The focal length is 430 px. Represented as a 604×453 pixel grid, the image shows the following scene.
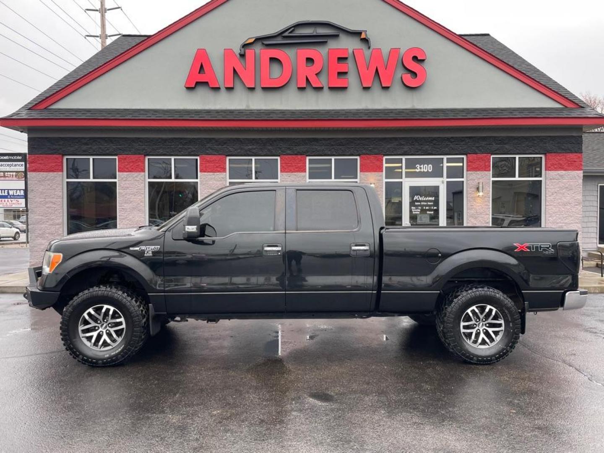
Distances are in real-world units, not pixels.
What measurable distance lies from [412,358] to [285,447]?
98.6 inches

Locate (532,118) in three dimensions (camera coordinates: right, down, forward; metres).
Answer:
(6.14, -2.86, 11.42)

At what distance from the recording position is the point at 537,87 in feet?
38.9

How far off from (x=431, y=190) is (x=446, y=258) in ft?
25.1

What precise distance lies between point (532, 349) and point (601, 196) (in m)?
12.3

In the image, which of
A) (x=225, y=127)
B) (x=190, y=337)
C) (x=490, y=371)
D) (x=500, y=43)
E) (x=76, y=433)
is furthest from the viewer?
(x=500, y=43)

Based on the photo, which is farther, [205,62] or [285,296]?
[205,62]

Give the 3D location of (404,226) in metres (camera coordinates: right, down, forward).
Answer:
(1.28, 0.00, 5.36)

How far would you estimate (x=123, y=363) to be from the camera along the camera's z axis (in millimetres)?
4965

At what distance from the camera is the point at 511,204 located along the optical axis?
1227 centimetres

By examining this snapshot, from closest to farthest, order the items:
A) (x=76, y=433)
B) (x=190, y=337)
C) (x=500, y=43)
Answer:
(x=76, y=433)
(x=190, y=337)
(x=500, y=43)

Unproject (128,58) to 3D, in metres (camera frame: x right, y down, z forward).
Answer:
(-4.86, -4.72, 12.05)

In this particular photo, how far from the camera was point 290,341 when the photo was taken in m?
5.97

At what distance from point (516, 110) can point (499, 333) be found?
8.89 m

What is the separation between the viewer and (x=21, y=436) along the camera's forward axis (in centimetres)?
338

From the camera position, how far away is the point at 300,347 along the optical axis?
18.6 feet

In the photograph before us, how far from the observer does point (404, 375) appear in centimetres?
466

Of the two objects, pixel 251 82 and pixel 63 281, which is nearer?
pixel 63 281

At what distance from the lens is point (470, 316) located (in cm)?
504

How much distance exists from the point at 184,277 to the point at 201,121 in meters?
7.41

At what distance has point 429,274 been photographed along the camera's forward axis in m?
5.00

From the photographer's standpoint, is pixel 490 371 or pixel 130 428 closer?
pixel 130 428

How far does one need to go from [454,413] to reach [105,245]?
4029mm
